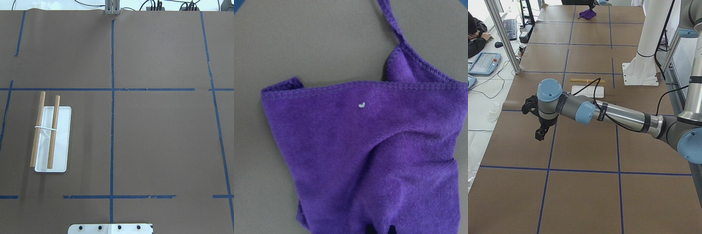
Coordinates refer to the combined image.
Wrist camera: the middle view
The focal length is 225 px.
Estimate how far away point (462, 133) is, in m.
0.203
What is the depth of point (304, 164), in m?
0.166
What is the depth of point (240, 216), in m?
0.180
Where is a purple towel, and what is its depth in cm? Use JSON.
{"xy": [365, 161], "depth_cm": 16.6}
